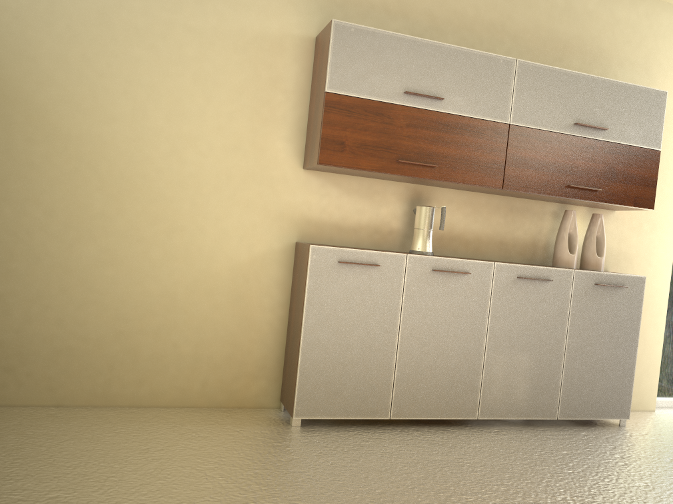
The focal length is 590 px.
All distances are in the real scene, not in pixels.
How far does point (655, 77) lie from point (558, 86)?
1.16 metres

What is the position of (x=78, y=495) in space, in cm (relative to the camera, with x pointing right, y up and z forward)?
(-98, -93, 224)

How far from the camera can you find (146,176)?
10.8 ft

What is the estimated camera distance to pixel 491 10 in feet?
12.6

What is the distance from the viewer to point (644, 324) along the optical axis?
4369 millimetres

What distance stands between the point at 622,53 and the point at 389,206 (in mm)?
2071

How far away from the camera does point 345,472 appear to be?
8.92ft

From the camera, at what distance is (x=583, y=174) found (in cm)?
372

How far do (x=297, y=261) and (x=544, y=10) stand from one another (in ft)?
7.82

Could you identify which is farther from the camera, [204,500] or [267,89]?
[267,89]

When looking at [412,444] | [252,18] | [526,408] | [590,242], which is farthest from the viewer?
[590,242]

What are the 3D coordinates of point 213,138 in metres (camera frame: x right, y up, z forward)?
(-0.70, 0.65, 3.37)

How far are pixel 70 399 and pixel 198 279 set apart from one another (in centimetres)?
94

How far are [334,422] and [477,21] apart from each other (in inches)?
105

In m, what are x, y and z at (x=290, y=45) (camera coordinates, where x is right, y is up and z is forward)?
(-0.27, 1.21, 3.47)

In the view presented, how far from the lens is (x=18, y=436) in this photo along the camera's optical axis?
2.76 metres

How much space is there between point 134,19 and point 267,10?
740 mm

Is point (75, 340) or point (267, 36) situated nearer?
point (75, 340)

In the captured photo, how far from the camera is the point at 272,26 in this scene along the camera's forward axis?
11.3ft

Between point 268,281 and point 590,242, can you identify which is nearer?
point 268,281

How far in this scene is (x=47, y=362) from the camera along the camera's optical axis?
3.19 meters

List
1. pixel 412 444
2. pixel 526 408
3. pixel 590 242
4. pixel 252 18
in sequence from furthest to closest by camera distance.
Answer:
pixel 590 242
pixel 526 408
pixel 252 18
pixel 412 444

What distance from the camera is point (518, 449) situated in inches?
129
